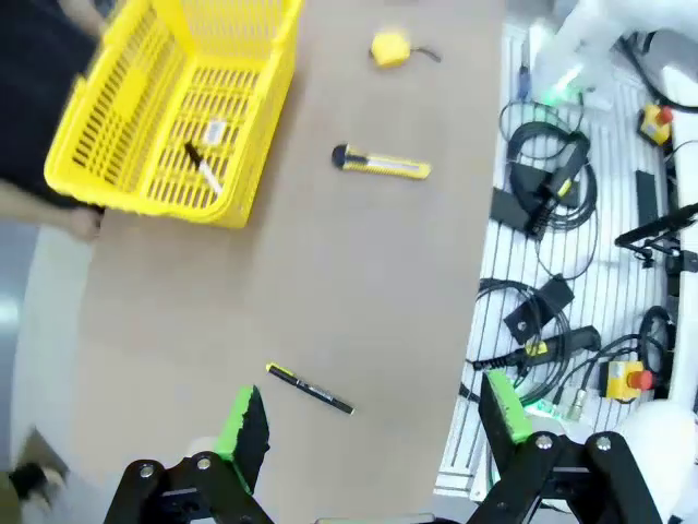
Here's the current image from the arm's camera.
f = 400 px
Input: Distance of the black-capped white marker @ (x=202, y=170) relative to the basket @ (x=132, y=121)?
(A) 13.4 centimetres (B) 24.9 centimetres
Output: (A) 13.4 centimetres
Input: From the camera, how far is the point at (x=239, y=491)?
(A) 4.5 centimetres (B) 8.3 centimetres
Output: (B) 8.3 centimetres
Input: The point at (x=443, y=259) and the point at (x=494, y=38): distance?
(A) 43.7 centimetres (B) 21.6 centimetres (C) 30.7 centimetres
Output: (A) 43.7 centimetres
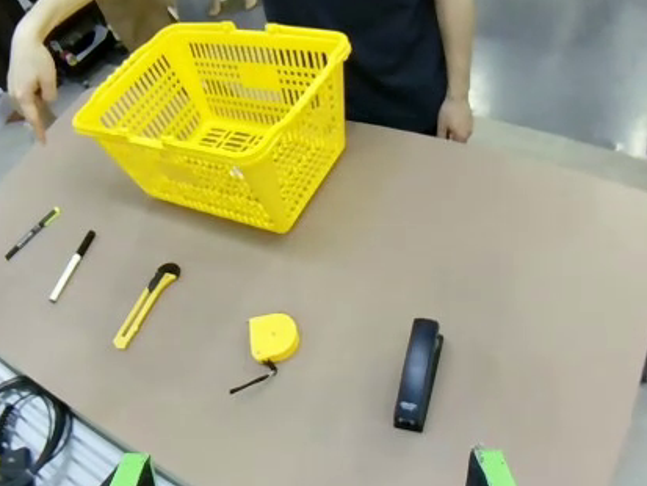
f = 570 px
Input: Distance of the stapler @ (x=420, y=372) relative to the point at (x=614, y=82)?
(A) 218.7 centimetres (B) 464.5 centimetres
Output: (A) 218.7 centimetres
Input: From the camera, how far is the stapler @ (x=420, y=372)?
(A) 123.4 centimetres (B) 265.5 centimetres (C) 57.3 centimetres (D) 26.6 centimetres
Output: (C) 57.3 centimetres
Input: The point at (x=182, y=32) and the point at (x=588, y=108): distance?
(A) 184.0 centimetres (B) 91.9 centimetres (C) 45.9 centimetres
Output: (A) 184.0 centimetres
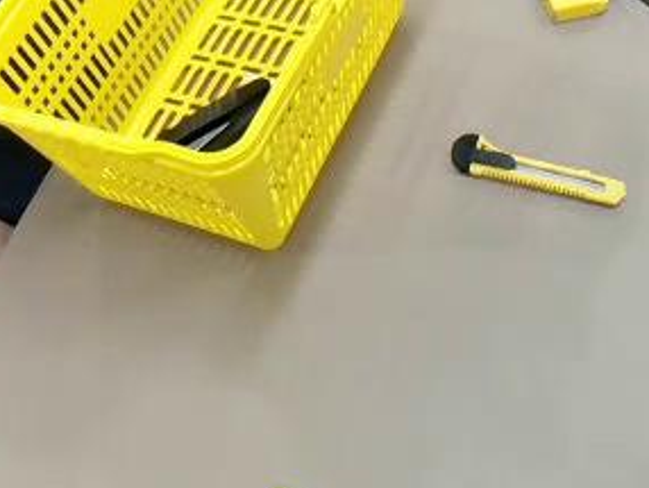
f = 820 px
Input: Distance of the point at (x=69, y=130) relative to the basket @ (x=200, y=10)?
(A) 70.3 centimetres (B) 32.0 centimetres (C) 14.6 centimetres
Output: (B) 32.0 centimetres
Input: From the camera, how far is the basket @ (x=200, y=10)?
(A) 270.5 centimetres (B) 78.6 centimetres (C) 145.8 centimetres
Output: (B) 78.6 centimetres
Input: The point at (x=87, y=57) and the point at (x=221, y=337): distance?
(A) 26.1 centimetres (B) 12.4 centimetres
Output: (A) 26.1 centimetres
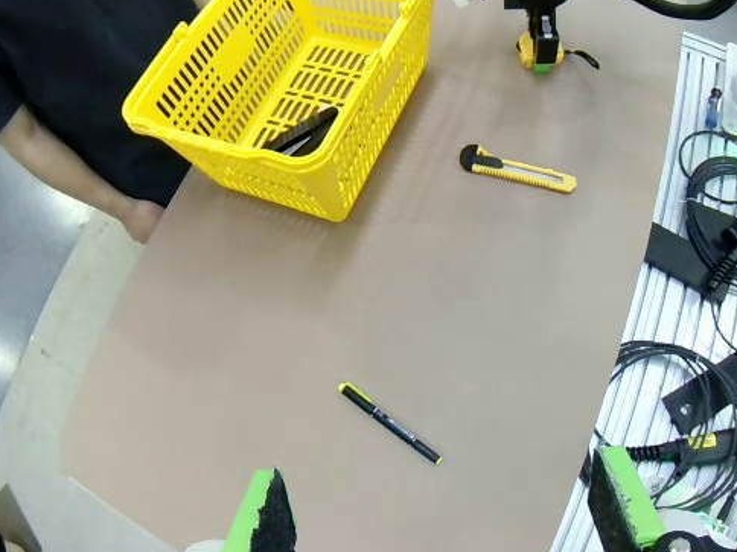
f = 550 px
Input: Distance of the basket @ (x=232, y=122) relative to the dark stapler @ (x=300, y=130)?
(A) 14.3 centimetres (B) 9.7 centimetres (C) 21.1 centimetres
Output: (B) 9.7 centimetres
Input: From the camera, how far is the dark stapler @ (x=300, y=130)?
(A) 67.6 centimetres (B) 48.0 centimetres
Output: (A) 67.6 centimetres
Input: The point at (x=343, y=187) and the point at (x=714, y=476): distance?
(A) 38.6 centimetres (B) 90.3 centimetres (C) 59.1 centimetres
Output: (C) 59.1 centimetres
